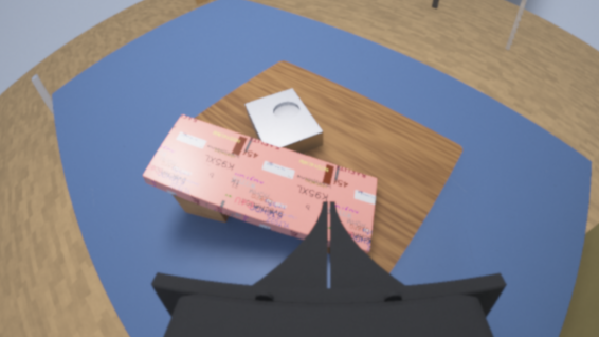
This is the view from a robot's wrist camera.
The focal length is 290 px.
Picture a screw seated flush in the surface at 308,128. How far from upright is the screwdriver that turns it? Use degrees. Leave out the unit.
0
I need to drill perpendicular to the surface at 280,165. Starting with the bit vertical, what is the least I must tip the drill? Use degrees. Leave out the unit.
16
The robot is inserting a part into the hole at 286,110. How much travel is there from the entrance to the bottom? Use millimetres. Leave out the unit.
6
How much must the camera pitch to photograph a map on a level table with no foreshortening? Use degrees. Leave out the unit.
37
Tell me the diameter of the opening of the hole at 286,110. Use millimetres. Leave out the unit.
33
